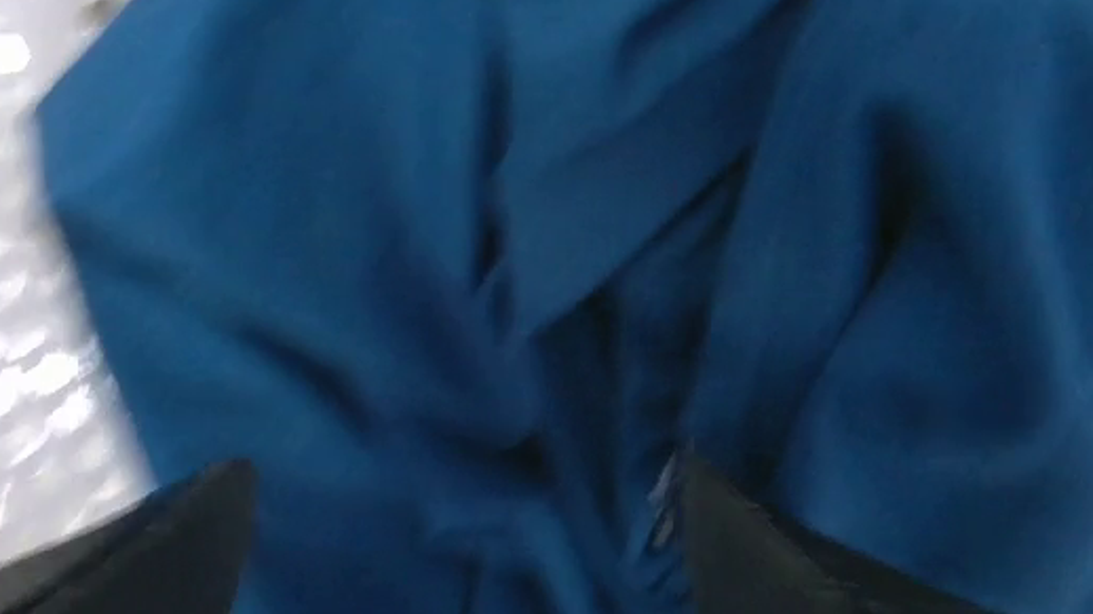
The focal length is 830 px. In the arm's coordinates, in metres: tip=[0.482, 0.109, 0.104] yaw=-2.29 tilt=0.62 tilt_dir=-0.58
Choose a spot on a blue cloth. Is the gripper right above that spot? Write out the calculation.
Blue cloth: pixel (477, 193)
Going straight down, the gripper lands at: (480, 432)
Error right in the picture ≈ 0.000 m
Error up in the picture ≈ 0.050 m
Picture right, in the arm's axes = (cos(yaw), sin(yaw)) = (cos(-2.29), sin(-2.29)) = (-0.659, -0.752)
Picture up, in the arm's axes = (-sin(yaw), cos(yaw)) = (0.752, -0.659)
Move = error right × picture right + error up × picture up = 0.000 × (-0.659, -0.752) + 0.050 × (0.752, -0.659) = (0.038, -0.033) m
Target = tip + move = (0.482, 0.109) + (0.038, -0.033) = (0.520, 0.076) m
Length of the move = √(0.038² + (-0.033)²) = 0.050 m
Lined up (within 0.02 m)? 0.050 ≥ 0.02, so no
